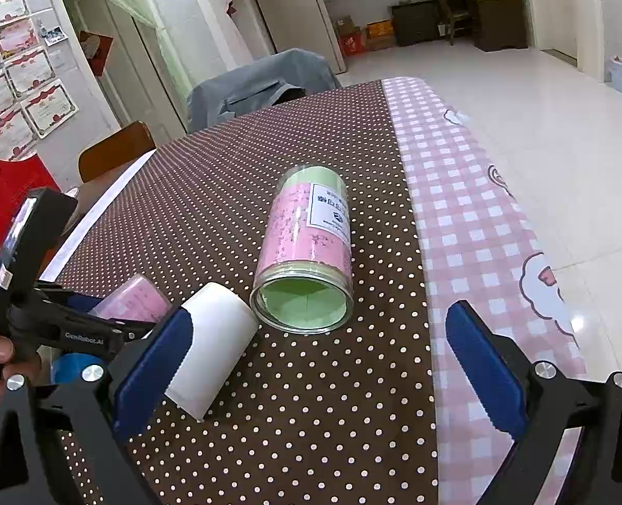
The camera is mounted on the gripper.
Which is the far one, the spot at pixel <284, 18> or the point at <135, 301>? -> I think the spot at pixel <284, 18>.
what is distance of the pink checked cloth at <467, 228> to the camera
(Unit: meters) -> Estimated at 0.248 metres.
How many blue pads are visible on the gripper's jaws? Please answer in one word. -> Two
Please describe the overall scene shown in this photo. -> A gripper with blue pads reaches over a table covered with a brown cloth with white dots and a pink checked border. A pink and green cylindrical container, a white cylindrical object and a smaller pinkish item lie on the table. Behind the table are a grey garment, a pale tiled floor and a wall with papers attached to it.
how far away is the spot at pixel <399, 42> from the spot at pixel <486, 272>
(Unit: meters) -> Best guess: 4.571 metres.
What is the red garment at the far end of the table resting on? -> The garment there is grey, and it appears to be draped over a chair.
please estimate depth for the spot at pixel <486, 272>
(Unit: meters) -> Looks like 0.213 metres.
